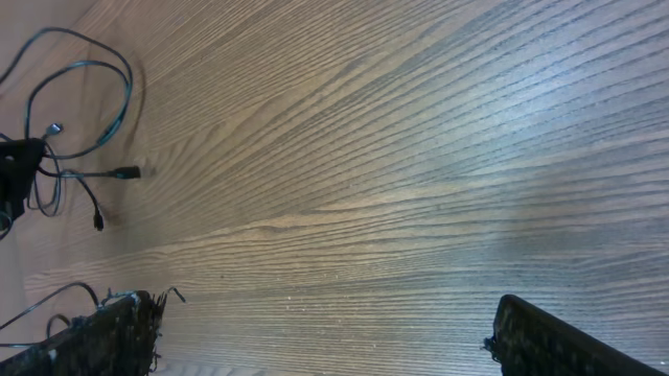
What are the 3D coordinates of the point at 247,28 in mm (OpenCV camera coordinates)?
(-89, -167, 358)

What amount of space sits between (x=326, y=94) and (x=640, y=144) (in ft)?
0.756

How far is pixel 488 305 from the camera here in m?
0.256

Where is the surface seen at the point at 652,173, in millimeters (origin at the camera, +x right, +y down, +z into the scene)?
(196, -8, 205)

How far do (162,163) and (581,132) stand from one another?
447 mm

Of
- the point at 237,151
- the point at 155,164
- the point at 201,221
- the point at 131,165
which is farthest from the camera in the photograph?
the point at 131,165

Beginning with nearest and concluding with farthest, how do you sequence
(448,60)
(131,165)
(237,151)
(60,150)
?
(448,60) → (237,151) → (131,165) → (60,150)

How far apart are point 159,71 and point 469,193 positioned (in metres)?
0.404

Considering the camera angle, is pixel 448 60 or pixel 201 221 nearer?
pixel 448 60

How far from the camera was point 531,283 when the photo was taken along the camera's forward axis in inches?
9.49

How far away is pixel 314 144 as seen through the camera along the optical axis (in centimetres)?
32.6

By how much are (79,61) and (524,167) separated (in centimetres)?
64.3

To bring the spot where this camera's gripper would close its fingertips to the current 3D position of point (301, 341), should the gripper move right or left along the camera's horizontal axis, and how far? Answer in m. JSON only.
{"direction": "left", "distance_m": 0.031}

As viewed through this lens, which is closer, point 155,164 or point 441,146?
point 441,146

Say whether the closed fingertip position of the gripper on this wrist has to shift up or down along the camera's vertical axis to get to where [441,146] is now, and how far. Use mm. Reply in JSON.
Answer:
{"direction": "up", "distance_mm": 66}

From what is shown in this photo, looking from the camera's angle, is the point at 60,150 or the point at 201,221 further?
the point at 60,150

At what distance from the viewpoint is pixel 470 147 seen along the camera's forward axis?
25.6cm

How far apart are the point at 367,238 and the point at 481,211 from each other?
98mm

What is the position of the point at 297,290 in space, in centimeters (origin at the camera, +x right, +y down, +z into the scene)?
(-3.5, 10.7, 34.7)

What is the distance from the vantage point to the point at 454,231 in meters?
0.266

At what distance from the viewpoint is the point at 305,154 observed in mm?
331

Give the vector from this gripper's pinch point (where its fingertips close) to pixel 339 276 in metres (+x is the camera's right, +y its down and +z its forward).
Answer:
(0.007, 0.050, 0.226)

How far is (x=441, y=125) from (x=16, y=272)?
91.8 cm

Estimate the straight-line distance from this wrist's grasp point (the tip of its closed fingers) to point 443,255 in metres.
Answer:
0.199

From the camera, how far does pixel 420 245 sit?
0.919 feet

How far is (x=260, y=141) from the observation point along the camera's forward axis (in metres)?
0.359

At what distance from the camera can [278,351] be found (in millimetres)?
364
